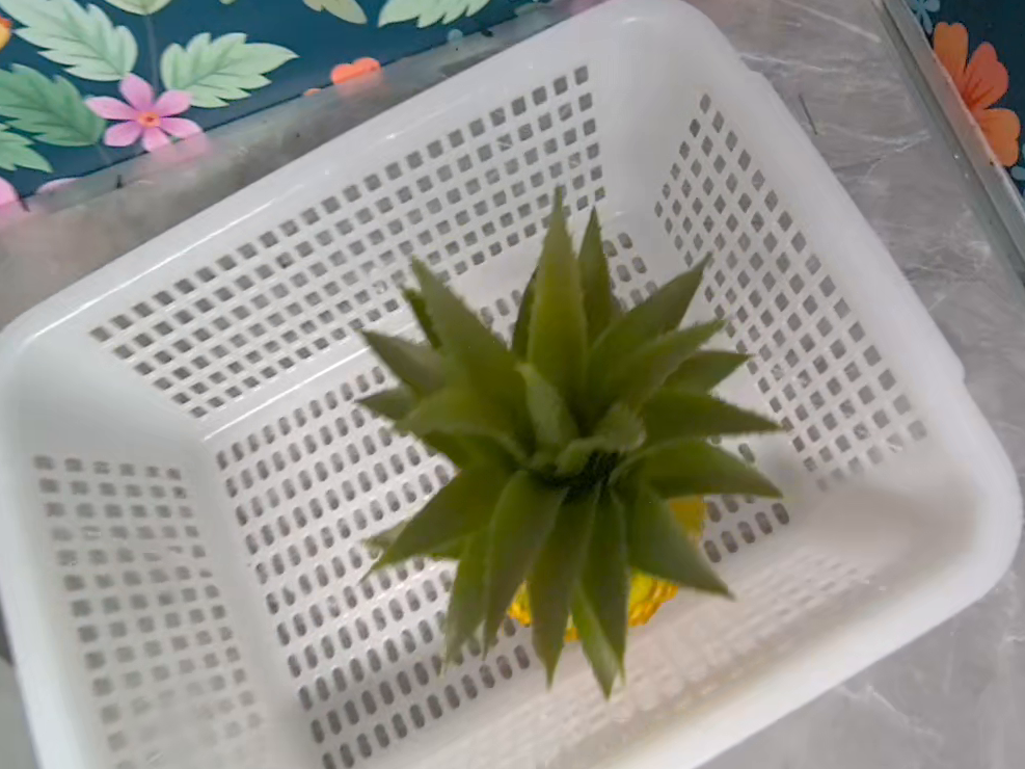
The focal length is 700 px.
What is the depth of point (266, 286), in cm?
33.0
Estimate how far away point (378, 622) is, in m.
0.356
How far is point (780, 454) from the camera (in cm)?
34.4
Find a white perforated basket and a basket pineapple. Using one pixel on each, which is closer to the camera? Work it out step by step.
White perforated basket: pixel (131, 556), depth ≈ 31.7 cm
Basket pineapple: pixel (571, 449), depth ≈ 16.4 cm
Depths: 16.4 < 31.7
Closer to the camera: basket pineapple
